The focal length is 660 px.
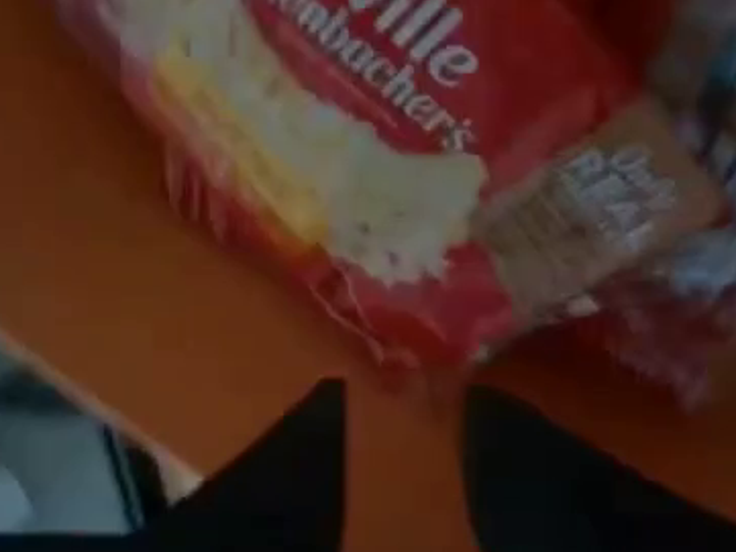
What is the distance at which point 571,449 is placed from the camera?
0.255 feet

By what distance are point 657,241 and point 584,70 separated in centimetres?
3.1

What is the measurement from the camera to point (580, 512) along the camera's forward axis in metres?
0.06

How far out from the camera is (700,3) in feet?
0.39

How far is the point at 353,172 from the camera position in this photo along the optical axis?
0.13 meters

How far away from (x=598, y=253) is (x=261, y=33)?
76 mm

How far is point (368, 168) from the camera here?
0.13 m

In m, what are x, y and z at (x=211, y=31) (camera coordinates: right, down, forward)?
(-0.034, -0.053, 0.145)

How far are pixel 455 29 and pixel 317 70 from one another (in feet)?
0.09

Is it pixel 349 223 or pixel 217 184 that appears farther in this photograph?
pixel 217 184

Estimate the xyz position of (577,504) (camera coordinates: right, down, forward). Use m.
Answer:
(0.021, 0.023, 0.065)

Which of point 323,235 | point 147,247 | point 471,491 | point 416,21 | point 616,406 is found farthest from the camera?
point 147,247

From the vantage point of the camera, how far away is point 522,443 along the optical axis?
8.0cm

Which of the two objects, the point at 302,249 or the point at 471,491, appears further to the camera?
the point at 302,249

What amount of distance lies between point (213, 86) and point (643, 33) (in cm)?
8.9

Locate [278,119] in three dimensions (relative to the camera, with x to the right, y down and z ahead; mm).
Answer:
(-18, -32, 134)

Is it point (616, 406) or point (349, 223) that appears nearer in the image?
point (349, 223)

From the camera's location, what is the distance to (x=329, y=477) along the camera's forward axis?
0.08 metres

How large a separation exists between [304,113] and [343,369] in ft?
0.20

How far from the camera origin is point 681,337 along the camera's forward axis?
0.14 meters

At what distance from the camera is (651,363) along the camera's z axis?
15.0 cm

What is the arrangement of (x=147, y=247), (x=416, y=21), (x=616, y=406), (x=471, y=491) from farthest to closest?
(x=147, y=247), (x=616, y=406), (x=416, y=21), (x=471, y=491)
